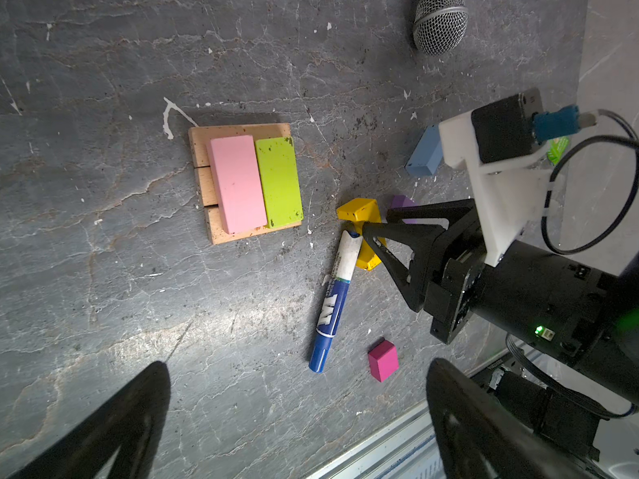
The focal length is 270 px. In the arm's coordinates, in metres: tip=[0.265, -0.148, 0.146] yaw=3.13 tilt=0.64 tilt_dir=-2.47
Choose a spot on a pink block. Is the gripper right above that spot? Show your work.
Pink block: at (231, 151)
Where the gripper would land: (208, 280)
Error right in the picture ≈ 0.011 m
Error up in the picture ≈ 0.088 m
Picture right, in the arm's axes = (cos(yaw), sin(yaw)) = (cos(3.13), sin(3.13)) = (-1.000, 0.012)
Picture up, in the arm's axes = (-sin(yaw), cos(yaw)) = (-0.012, -1.000)
Move = error right × picture right + error up × picture up = 0.011 × (-1.000, 0.012) + 0.088 × (-0.012, -1.000) = (-0.012, -0.088) m
New position = tip + move = (0.265, -0.148) + (-0.012, -0.088) = (0.253, -0.236) m
Distance to move = √((-0.012)² + (-0.088)²) = 0.089 m
Lined up (within 0.02 m)? 0.089 ≥ 0.02, so no
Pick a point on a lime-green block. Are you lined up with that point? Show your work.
Lime-green block: at (277, 161)
Where the gripper would land: (208, 280)
Error right in the picture ≈ 0.044 m
Error up in the picture ≈ 0.084 m
Picture right, in the arm's axes = (cos(yaw), sin(yaw)) = (cos(3.13), sin(3.13)) = (-1.000, 0.012)
Picture up, in the arm's axes = (-sin(yaw), cos(yaw)) = (-0.012, -1.000)
Move = error right × picture right + error up × picture up = 0.044 × (-1.000, 0.012) + 0.084 × (-0.012, -1.000) = (-0.045, -0.083) m
New position = tip + move = (0.265, -0.148) + (-0.045, -0.083) = (0.220, -0.231) m
Distance to move = √((-0.045)² + (-0.083)²) = 0.094 m
Lined up (within 0.02 m)? 0.094 ≥ 0.02, so no
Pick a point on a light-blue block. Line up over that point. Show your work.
Light-blue block: at (428, 152)
Where the gripper would land: (208, 280)
Error right in the picture ≈ 0.228 m
Error up in the picture ≈ 0.105 m
Picture right, in the arm's axes = (cos(yaw), sin(yaw)) = (cos(3.13), sin(3.13)) = (-1.000, 0.012)
Picture up, in the arm's axes = (-sin(yaw), cos(yaw)) = (-0.012, -1.000)
Move = error right × picture right + error up × picture up = 0.228 × (-1.000, 0.012) + 0.105 × (-0.012, -1.000) = (-0.229, -0.102) m
New position = tip + move = (0.265, -0.148) + (-0.229, -0.102) = (0.036, -0.250) m
Distance to move = √((-0.229)² + (-0.102)²) = 0.251 m
Lined up to begin with (within 0.02 m)? 0.251 ≥ 0.02, so no
